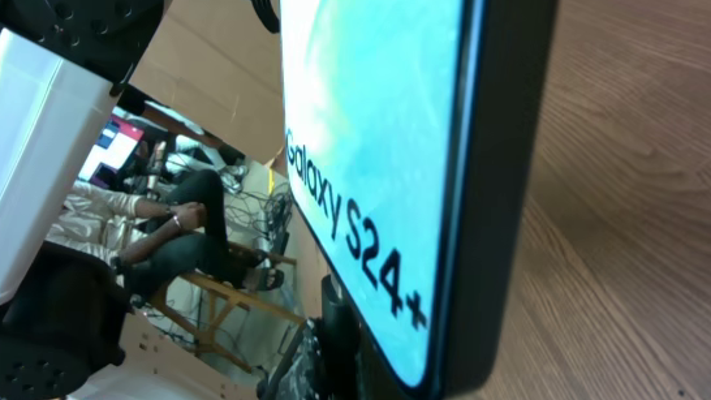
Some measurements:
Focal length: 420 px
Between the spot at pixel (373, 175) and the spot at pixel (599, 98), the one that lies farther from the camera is the spot at pixel (599, 98).
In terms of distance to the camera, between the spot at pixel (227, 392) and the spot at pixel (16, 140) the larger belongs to the spot at pixel (227, 392).
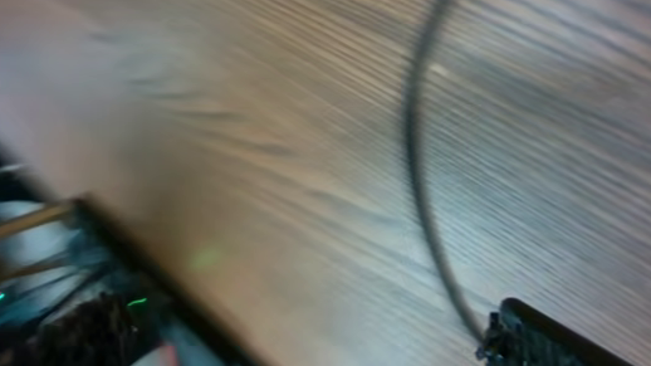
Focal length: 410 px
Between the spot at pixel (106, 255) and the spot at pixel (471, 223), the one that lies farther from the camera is the spot at pixel (106, 255).
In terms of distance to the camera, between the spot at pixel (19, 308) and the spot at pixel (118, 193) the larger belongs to the spot at pixel (118, 193).
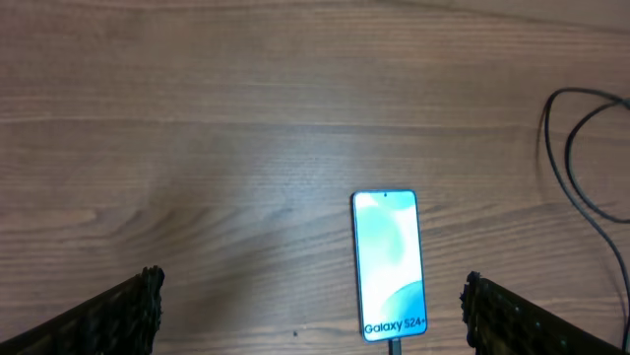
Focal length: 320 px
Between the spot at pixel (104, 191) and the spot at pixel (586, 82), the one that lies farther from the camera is the spot at pixel (586, 82).
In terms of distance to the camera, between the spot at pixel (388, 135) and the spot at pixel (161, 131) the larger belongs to the spot at pixel (388, 135).
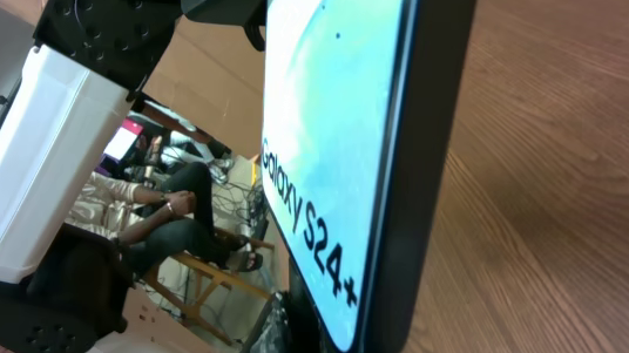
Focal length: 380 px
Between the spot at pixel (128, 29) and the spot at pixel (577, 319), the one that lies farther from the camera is the spot at pixel (577, 319).
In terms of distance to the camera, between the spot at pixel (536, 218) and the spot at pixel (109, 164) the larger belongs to the spot at pixel (109, 164).
